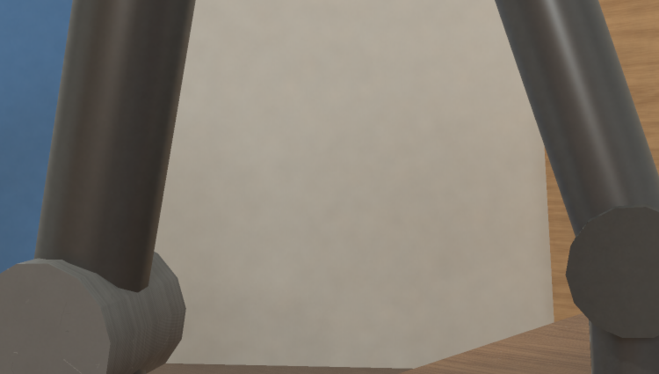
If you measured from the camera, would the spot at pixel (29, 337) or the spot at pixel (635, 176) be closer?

It looks like the spot at pixel (29, 337) is nearer.

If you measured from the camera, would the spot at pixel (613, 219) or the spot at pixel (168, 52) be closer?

It looks like the spot at pixel (168, 52) is nearer.

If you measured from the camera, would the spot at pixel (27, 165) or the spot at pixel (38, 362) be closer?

It looks like the spot at pixel (38, 362) is nearer.

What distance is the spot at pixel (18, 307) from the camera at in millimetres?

It's about 499 millimeters away.

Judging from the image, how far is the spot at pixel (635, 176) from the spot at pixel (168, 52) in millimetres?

The distance is about 284 millimeters.

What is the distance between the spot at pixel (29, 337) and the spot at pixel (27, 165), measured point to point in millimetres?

About 910 millimeters apart.

